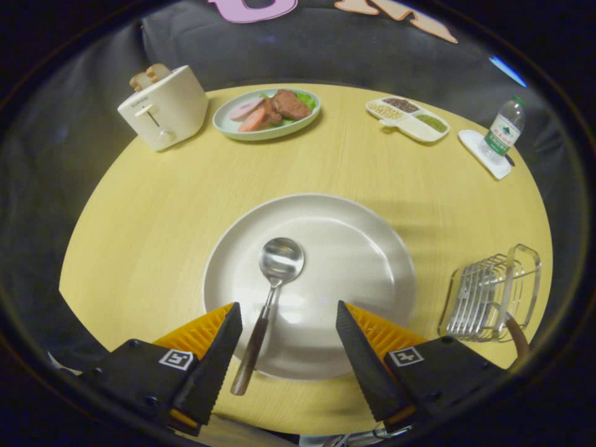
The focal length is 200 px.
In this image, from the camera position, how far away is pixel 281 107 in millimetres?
325

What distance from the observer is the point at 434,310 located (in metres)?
0.176

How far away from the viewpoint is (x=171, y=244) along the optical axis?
0.246 metres

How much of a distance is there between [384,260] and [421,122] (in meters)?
0.348

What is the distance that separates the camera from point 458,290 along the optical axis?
161 millimetres

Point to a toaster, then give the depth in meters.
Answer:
[163, 109], 0.259 meters

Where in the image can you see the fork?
(516, 335)

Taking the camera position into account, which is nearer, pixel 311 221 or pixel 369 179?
pixel 311 221

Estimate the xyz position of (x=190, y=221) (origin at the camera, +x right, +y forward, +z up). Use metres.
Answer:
(-0.152, 0.260, 0.005)

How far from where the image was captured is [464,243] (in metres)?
0.209

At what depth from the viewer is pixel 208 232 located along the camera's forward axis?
0.248 meters

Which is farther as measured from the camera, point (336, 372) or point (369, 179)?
point (369, 179)

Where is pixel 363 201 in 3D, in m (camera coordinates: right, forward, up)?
(0.085, 0.253, 0.033)

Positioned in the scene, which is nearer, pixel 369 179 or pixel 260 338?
pixel 260 338

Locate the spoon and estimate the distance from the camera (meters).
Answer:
(269, 304), 0.176 meters

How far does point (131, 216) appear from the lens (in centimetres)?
28.3

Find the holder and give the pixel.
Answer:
(489, 292)

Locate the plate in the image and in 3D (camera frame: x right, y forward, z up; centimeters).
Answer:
[362, 248], at (6.9, 20.9, -3.0)

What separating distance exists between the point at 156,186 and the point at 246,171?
18.3 centimetres

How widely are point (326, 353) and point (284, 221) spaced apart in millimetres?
170

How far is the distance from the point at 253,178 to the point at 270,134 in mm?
93

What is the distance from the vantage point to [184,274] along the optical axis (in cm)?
22.4
